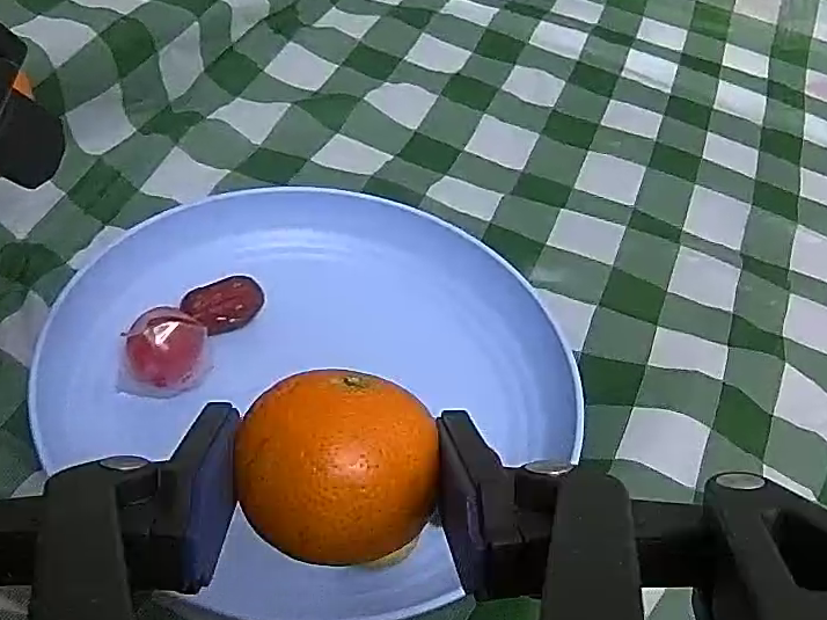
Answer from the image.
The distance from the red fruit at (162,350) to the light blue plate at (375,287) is 0.099 m.
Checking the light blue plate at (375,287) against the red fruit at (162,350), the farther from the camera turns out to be the light blue plate.
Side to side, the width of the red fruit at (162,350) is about 0.030 m.
